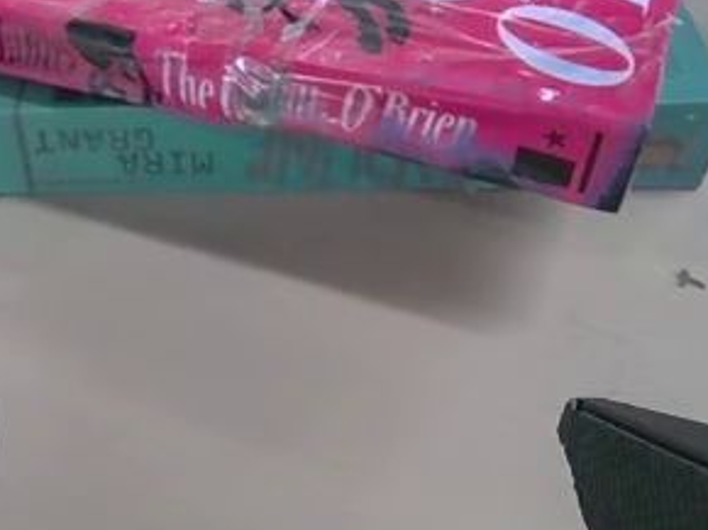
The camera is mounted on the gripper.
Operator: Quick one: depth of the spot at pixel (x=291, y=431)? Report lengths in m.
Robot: 0.248m.
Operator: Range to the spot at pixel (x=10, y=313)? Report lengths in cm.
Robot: 26.4cm.
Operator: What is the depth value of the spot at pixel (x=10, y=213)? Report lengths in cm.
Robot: 29.0cm.
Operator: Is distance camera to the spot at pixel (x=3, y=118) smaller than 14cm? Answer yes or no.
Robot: No.
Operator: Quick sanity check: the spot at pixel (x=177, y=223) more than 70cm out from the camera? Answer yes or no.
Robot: No.
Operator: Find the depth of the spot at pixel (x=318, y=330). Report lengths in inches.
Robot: 10.7in.
